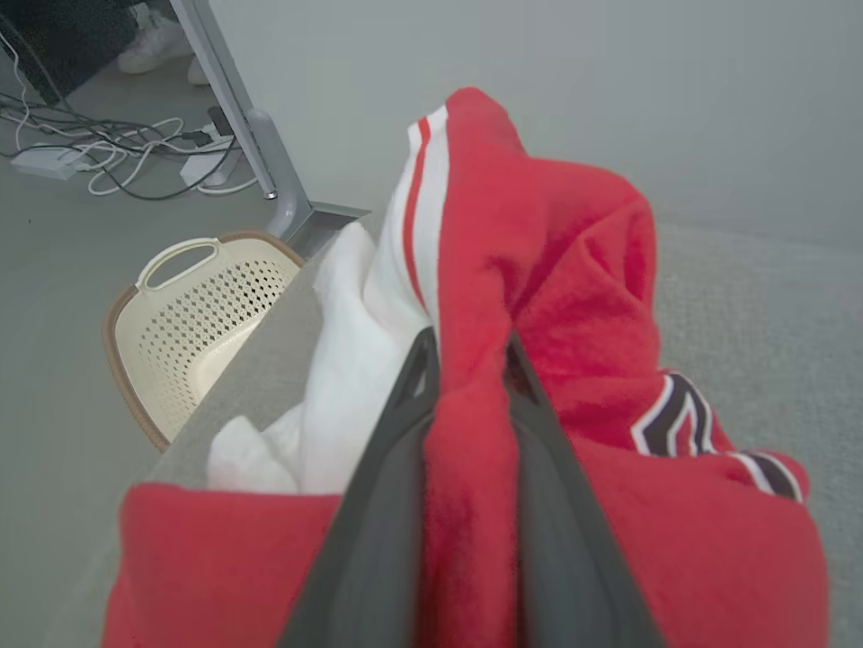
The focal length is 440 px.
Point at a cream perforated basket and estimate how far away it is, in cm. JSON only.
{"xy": [192, 314], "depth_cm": 62.5}
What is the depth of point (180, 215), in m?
0.904
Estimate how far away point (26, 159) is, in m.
1.060
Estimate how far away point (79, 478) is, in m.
0.575
